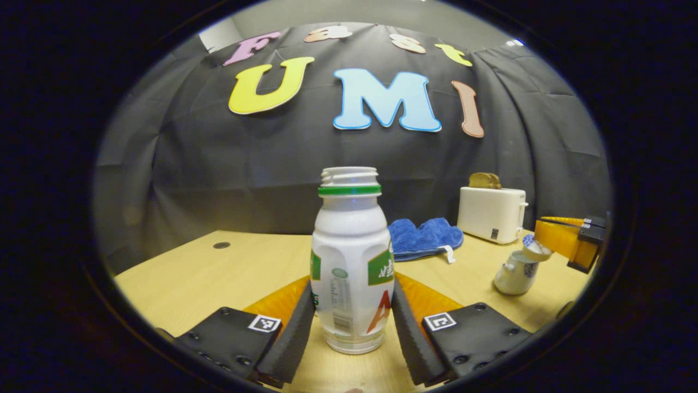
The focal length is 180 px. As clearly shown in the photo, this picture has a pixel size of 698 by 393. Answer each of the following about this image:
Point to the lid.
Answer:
(535, 250)

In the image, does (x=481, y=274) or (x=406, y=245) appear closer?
(x=481, y=274)

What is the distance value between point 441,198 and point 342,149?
400 millimetres

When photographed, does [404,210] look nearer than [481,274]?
No

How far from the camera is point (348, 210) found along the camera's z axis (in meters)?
0.099

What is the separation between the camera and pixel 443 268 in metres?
0.297

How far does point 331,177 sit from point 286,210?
19.12 inches

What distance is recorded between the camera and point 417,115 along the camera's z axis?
0.514m

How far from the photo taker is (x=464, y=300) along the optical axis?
0.181 metres

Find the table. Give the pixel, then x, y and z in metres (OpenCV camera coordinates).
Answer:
(217,272), at (-0.288, 0.182, 0.273)

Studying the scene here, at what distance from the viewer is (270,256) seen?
0.392m

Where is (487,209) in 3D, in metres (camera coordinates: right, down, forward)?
(0.422, 0.031, 0.402)

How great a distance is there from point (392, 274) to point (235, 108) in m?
0.724

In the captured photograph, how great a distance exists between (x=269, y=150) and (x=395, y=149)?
40.9cm

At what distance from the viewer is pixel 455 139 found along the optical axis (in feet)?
1.765

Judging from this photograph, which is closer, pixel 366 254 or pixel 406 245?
pixel 366 254

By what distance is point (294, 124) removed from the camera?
0.497 meters

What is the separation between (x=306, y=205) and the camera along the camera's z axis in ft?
1.783

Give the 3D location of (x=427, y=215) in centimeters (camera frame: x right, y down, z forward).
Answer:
(28.6, 6.4, 57.8)

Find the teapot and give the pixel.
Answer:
(515, 272)
